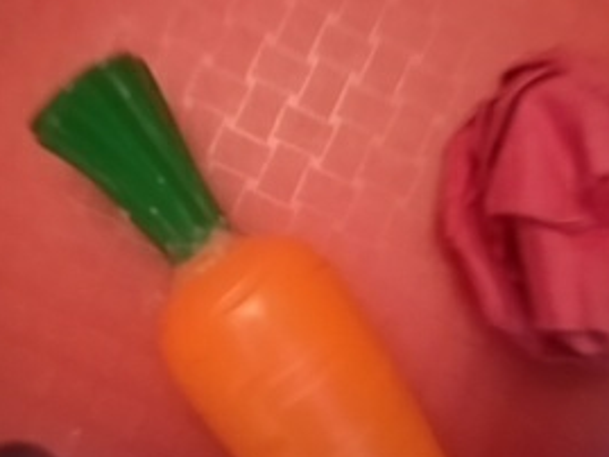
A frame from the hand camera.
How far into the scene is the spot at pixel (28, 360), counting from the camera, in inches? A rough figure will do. 5 in
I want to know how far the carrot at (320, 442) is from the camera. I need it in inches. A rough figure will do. 4 in
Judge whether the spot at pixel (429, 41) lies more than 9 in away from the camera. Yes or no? no
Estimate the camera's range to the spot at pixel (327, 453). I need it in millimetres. 107 mm
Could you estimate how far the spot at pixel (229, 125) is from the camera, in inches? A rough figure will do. 5 in
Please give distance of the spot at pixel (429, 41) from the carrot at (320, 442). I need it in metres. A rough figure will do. 0.07 m
